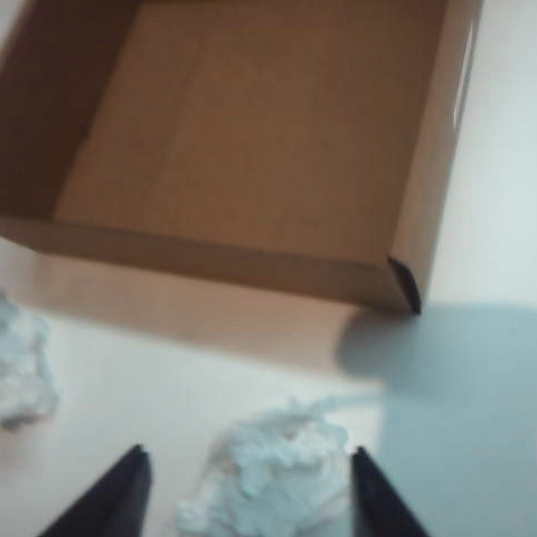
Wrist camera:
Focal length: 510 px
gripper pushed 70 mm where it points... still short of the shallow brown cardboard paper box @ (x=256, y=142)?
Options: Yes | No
Yes
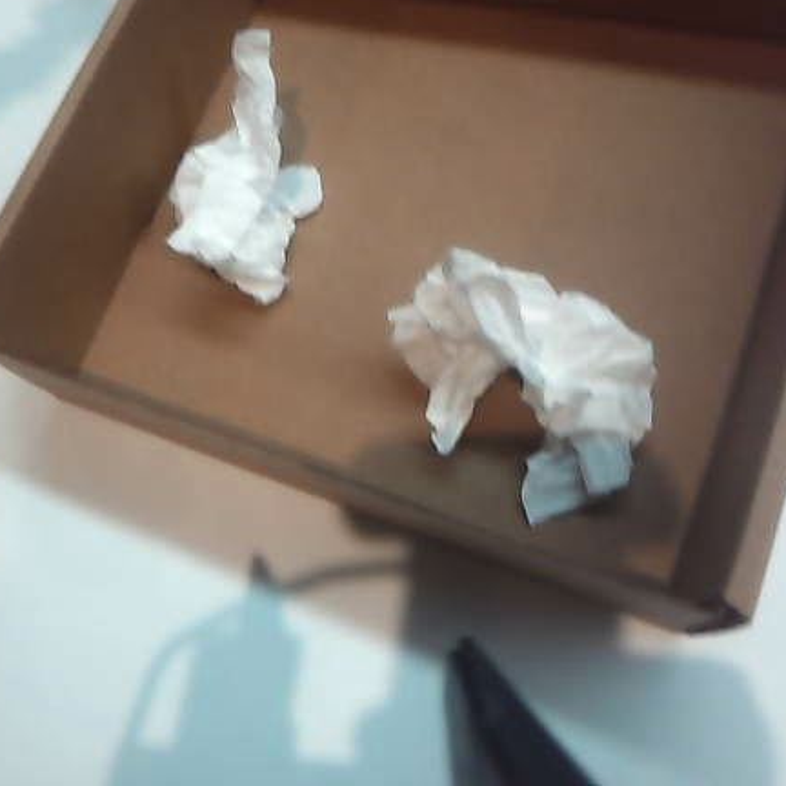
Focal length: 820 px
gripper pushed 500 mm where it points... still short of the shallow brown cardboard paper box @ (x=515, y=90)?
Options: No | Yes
No
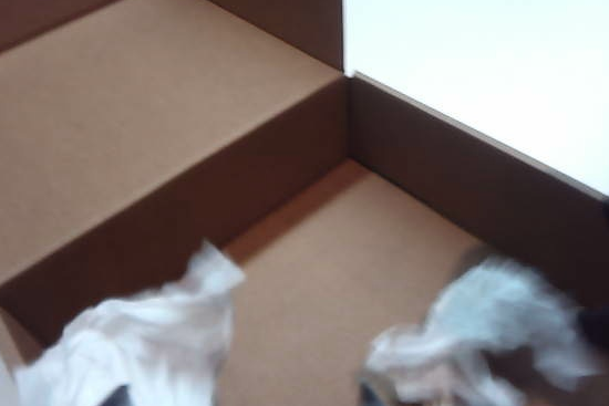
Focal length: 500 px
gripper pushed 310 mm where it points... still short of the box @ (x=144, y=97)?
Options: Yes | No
No
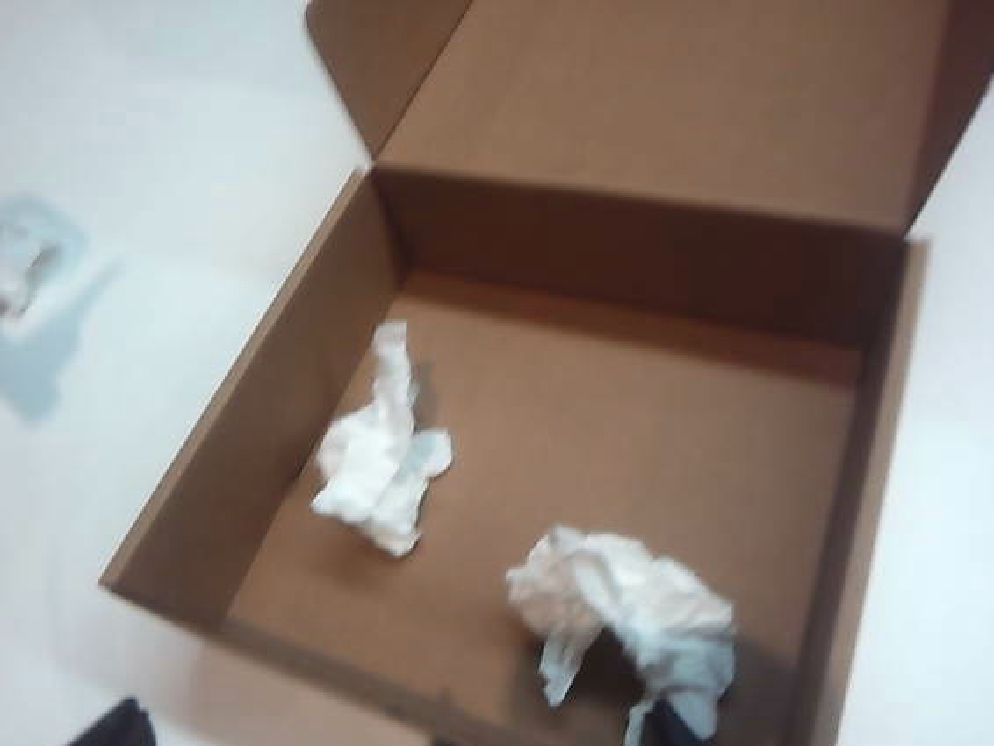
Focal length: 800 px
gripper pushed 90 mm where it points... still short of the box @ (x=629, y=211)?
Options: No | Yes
Yes
